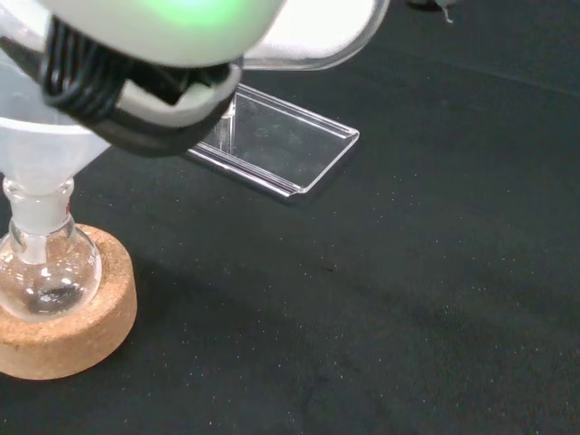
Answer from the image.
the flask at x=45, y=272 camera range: 24.4 cm
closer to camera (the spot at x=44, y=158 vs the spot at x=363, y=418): the spot at x=44, y=158
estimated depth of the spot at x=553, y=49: 61.0 cm
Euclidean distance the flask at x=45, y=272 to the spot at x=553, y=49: 57.6 cm
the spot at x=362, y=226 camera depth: 36.1 cm
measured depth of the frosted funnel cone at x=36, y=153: 17.9 cm
